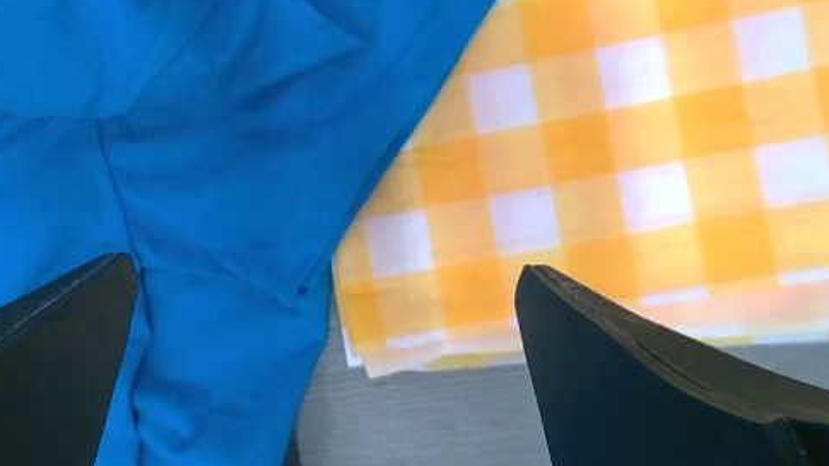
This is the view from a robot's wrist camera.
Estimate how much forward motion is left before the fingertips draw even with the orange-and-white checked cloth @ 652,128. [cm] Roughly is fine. ~11 cm.
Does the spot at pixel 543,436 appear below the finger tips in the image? Yes.
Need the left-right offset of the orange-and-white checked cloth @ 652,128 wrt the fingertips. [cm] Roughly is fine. 13 cm to the right.
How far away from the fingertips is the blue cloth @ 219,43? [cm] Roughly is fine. ~15 cm.
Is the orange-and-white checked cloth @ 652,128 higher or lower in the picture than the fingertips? Higher.
